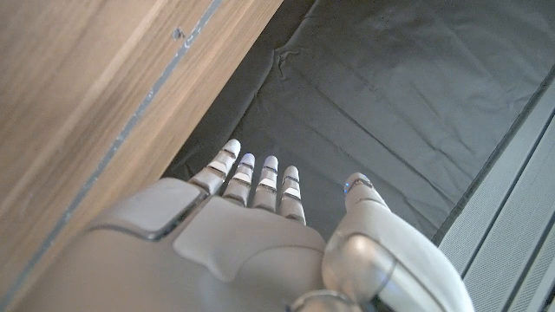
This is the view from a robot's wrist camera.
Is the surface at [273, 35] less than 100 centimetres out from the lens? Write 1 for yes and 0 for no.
1
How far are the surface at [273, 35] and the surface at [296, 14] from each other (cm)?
Roughly 8.8 centimetres.
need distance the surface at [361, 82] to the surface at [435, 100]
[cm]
Roughly 24.7 centimetres.
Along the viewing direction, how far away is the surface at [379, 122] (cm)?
Roughly 59.2 centimetres.
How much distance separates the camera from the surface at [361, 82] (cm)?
Roughly 57.9 centimetres.
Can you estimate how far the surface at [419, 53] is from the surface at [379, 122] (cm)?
Roughly 22.8 centimetres.
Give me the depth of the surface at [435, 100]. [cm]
Roughly 60.4 centimetres.
